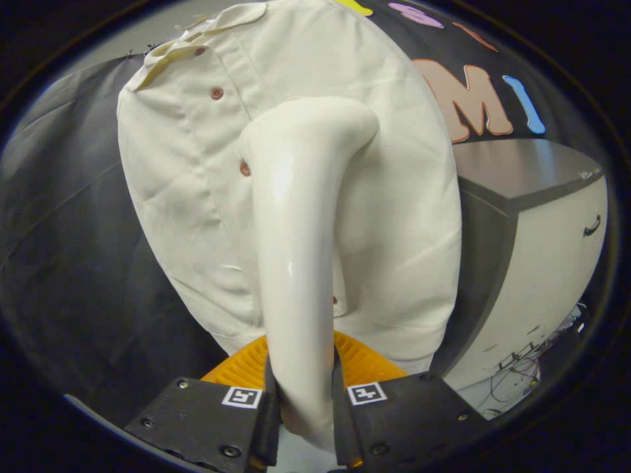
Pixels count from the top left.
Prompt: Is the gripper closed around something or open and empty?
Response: The gripper is closed around a glossy white object.

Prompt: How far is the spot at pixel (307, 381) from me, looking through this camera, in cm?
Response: 8.1

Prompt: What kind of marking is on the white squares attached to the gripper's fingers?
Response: Black-and-white square marker patterns

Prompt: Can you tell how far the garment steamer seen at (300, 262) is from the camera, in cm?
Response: 8.9

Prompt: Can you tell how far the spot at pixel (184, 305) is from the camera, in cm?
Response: 41.8

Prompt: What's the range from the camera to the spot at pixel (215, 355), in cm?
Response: 44.2

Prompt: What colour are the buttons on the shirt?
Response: Brown

